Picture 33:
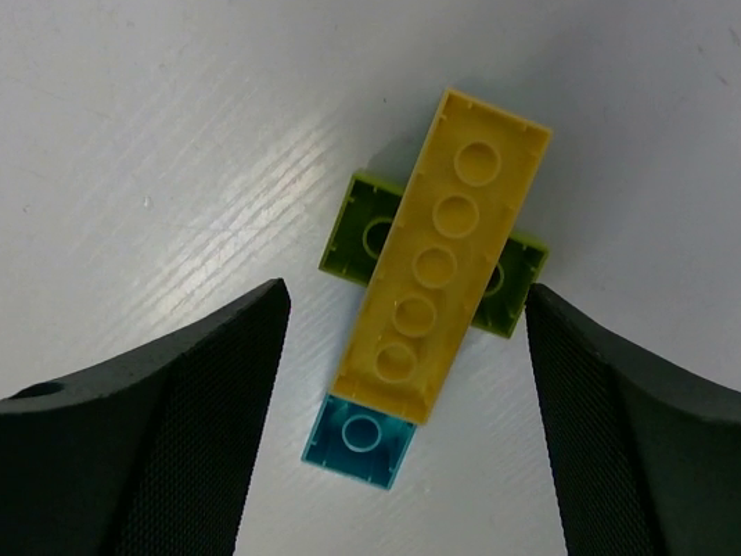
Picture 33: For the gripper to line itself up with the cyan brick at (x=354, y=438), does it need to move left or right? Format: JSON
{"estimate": "left"}

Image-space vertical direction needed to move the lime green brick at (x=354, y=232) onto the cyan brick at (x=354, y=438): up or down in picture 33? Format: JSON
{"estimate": "down"}

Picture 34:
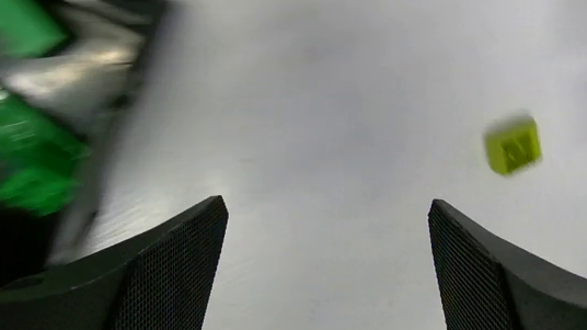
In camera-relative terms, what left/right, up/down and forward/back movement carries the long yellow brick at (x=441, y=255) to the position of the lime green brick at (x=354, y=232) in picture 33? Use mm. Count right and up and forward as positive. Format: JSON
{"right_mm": -24, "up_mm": 6, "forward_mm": 22}

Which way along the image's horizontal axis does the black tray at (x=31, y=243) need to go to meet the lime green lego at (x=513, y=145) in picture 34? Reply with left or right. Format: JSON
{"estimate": "right"}

